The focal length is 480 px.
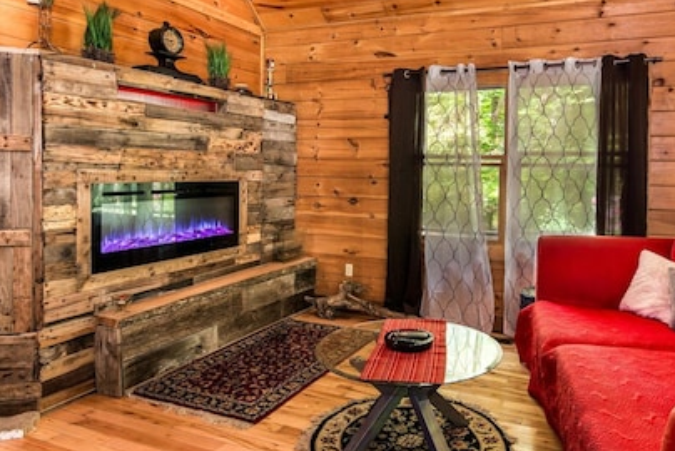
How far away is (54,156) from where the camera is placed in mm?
2728

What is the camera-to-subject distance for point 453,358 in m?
2.07

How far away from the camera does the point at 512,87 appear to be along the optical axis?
11.3 feet

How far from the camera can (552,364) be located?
2167mm

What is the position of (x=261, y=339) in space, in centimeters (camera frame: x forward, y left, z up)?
(367, 51, -81)

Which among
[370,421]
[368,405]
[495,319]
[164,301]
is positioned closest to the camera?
[370,421]

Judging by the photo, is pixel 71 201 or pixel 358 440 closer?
pixel 358 440

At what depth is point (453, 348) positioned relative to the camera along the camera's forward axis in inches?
86.3

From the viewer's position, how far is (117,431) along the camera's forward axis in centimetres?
256

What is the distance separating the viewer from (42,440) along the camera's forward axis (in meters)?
2.52

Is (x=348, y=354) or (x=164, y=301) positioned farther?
(x=164, y=301)

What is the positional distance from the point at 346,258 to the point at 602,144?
2388 millimetres

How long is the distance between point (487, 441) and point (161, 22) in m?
3.50

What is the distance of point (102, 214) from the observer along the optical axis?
302 centimetres

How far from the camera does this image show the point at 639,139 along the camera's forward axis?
3.06m

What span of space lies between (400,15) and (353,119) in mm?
986

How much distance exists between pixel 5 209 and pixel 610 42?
3.86m

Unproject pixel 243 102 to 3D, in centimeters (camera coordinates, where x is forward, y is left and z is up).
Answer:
(383, 71, 97)

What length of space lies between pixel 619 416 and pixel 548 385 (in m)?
0.65

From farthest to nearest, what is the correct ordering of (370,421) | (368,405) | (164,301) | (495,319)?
(495,319), (164,301), (368,405), (370,421)

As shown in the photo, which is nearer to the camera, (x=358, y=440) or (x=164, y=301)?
(x=358, y=440)

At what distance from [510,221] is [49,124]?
2977 mm

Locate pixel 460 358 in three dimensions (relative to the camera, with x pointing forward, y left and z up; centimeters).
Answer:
(207, -54, -57)
